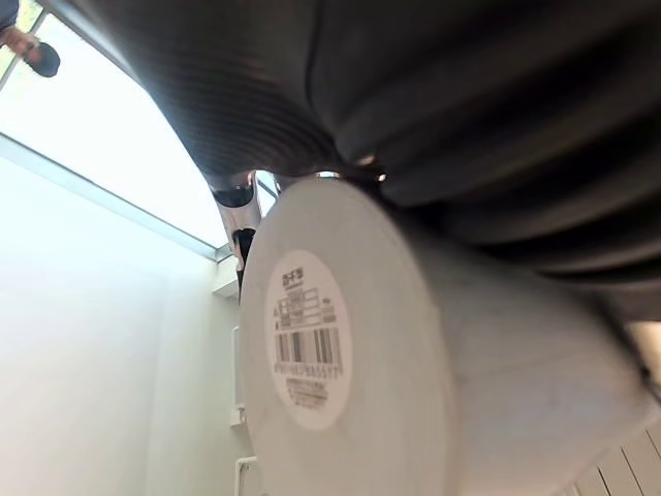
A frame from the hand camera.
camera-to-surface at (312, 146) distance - 74 millimeters.
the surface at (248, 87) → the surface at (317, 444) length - 86 millimeters.
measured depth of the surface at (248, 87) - 64 millimeters.
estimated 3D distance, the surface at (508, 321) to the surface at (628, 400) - 39 millimeters.
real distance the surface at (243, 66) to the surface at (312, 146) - 21 millimeters.
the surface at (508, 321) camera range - 61 millimeters.
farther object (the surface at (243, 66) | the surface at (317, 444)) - The surface at (317, 444).
